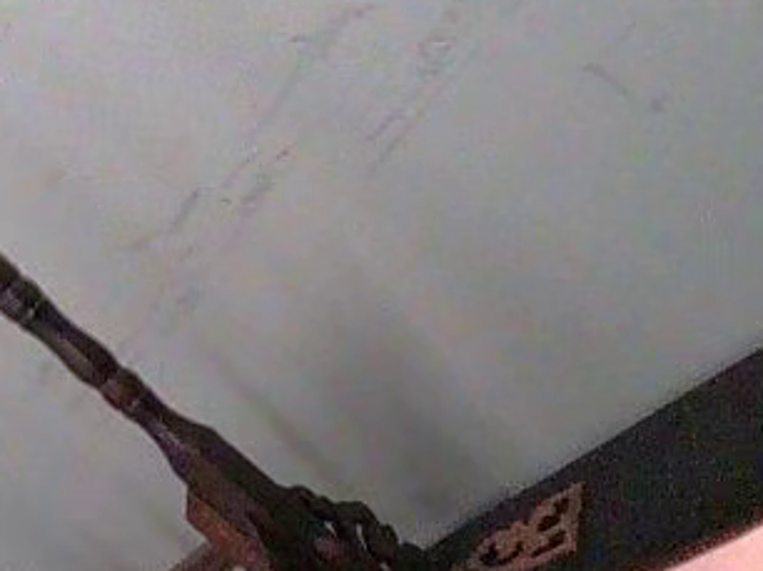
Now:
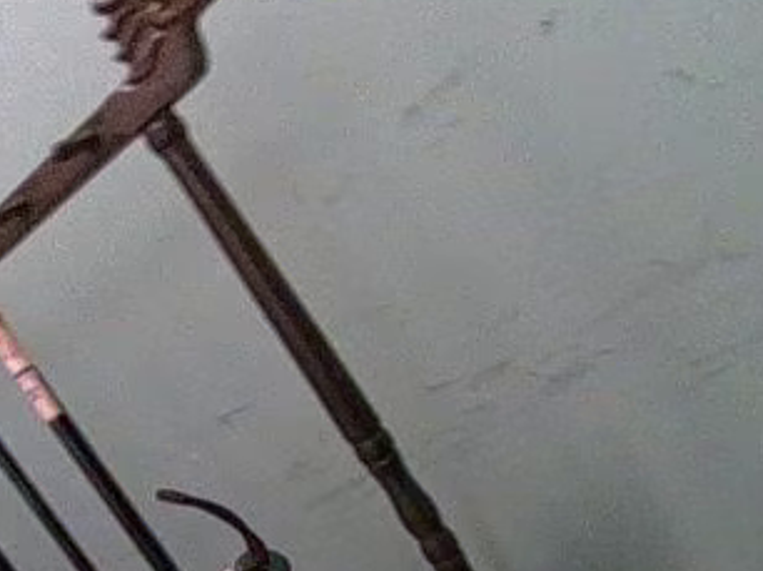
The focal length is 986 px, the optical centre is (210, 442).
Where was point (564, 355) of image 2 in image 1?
[246, 169]
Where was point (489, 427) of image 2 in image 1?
[205, 270]
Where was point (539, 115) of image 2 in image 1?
out of view
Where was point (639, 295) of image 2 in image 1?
[292, 81]
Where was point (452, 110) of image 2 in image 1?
out of view
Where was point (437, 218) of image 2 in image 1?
[73, 57]
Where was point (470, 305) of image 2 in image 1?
[138, 144]
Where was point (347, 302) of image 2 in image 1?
[24, 178]
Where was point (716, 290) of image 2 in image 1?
[362, 53]
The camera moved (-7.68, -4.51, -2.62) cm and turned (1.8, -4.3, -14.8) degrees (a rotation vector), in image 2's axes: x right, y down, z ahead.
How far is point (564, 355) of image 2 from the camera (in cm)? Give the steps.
In image 1: (246, 169)
Lens distortion: small
With the camera's turn undone = (246, 169) rotated by (-1.8, 4.3, 14.8) degrees = (384, 227)
Disparity in x = 384 − 564 = -180 px
Pixels from centre = 384 − 210 = 174 px
Depth = (focal length × move right − pixels from centre × move ahead) / disparity = (986 × (-7.68) − 174 × (-2.62)) / (-180) = (-7572.48 − (-455.88)) / (-180) = -7116.6 / (-180) = 39.5 cm
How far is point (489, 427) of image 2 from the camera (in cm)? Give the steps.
In image 1: (205, 270)
Lens distortion: small
With the camera's turn undone = (205, 270) rotated by (-1.8, 4.3, 14.8) degrees = (318, 315)
Disparity in x = 318 − 489 = -171 px
Pixels from centre = 318 − 210 = 108 px
Depth = (focal length × move right − pixels from centre × move ahead) / disparity = (986 × (-7.68) − 108 × (-2.62)) / (-171) = (-7572.48 − (-282.96)) / (-171) = -7289.52 / (-171) = 42.6 cm
